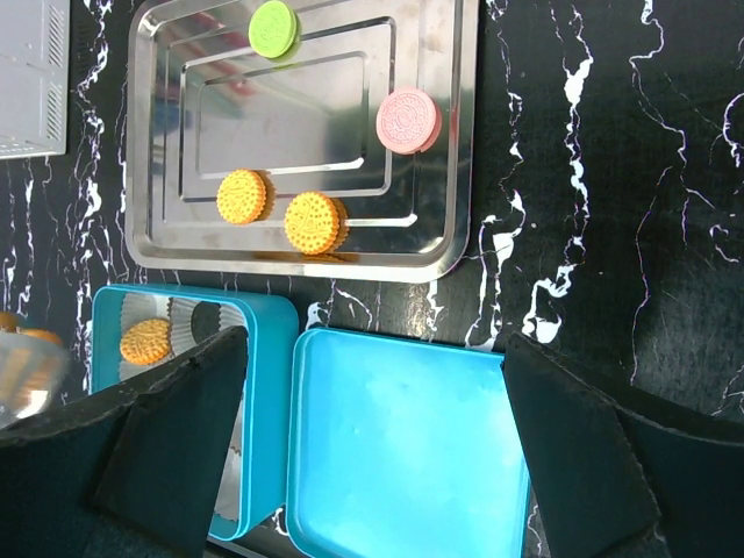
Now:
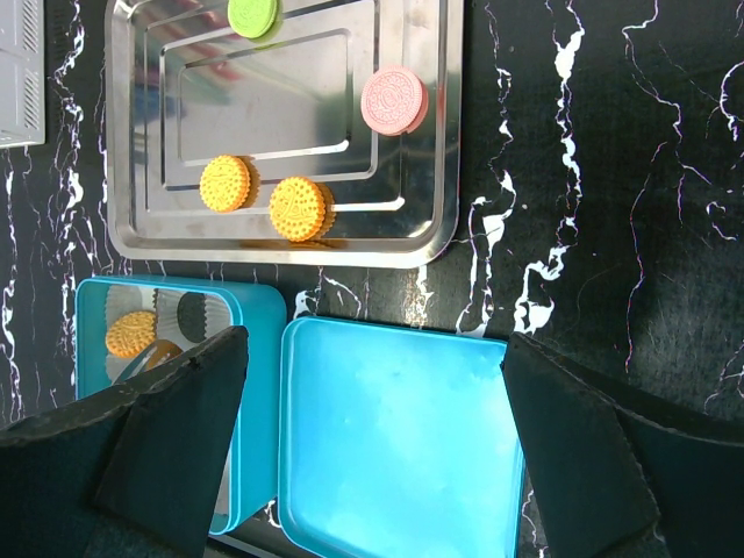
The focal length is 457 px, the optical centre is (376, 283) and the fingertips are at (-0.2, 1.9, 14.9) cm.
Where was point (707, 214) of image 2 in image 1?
[710, 236]
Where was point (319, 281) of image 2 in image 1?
[331, 294]
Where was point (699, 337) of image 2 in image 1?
[702, 356]
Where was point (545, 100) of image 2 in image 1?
[555, 124]
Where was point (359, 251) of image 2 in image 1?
[371, 265]
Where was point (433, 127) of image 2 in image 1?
[445, 147]
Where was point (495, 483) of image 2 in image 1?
[501, 495]
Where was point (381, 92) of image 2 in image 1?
[396, 112]
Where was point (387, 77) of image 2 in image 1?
[402, 98]
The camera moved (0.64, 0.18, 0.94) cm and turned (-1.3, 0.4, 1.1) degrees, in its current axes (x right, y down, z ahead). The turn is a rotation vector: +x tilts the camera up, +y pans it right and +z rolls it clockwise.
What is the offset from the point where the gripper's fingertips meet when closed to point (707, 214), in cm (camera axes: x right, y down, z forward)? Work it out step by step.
In image 1: (710, 236)
Lens distortion: small
Without the rotation = (710, 236) rotated by (1.3, -0.4, -1.1) degrees = (705, 219)
Disparity in y = 219 - 214 = 5 px, too small to triangulate
Depth by eye ≈ 24.4 cm
Right of the camera ≈ 17.9 cm
Down from the camera ≈ -3.8 cm
Offset = (right, down, depth) - fingertips = (17.9, -3.8, 24.4) - (-0.2, 1.9, 14.9) = (18.1, -5.7, 9.5) cm
Is that point where the fingertips would close? no
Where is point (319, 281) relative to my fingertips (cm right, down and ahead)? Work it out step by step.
In image 1: (331, 294)
Lens distortion: small
Without the rotation = (331, 294) rotated by (1.3, -0.4, -1.1) degrees = (328, 285)
Disparity in x = 328 - 319 = 9 px, too small to triangulate
Depth by eye ≈ 35.3 cm
Right of the camera = (x - centre x) × depth / focal length = (319 - 376) × 35.3 / 457 = -4.4 cm
Down from the camera = (y - centre y) × depth / focal length = (281 - 283) × 35.3 / 457 = -0.2 cm
Offset = (right, down, depth) - fingertips = (-4.4, -0.2, 35.3) - (-0.2, 1.9, 14.9) = (-4.2, -2.1, 20.4) cm
Is that point where the fingertips would close? no
